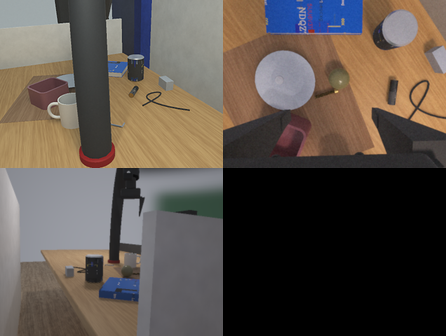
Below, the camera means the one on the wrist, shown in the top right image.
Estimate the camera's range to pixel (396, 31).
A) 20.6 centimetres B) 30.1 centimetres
B
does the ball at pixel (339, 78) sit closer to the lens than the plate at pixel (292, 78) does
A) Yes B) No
A
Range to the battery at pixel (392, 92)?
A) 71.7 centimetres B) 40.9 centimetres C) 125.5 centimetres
B
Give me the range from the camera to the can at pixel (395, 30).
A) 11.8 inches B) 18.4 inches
A
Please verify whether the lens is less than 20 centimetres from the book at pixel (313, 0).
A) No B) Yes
A
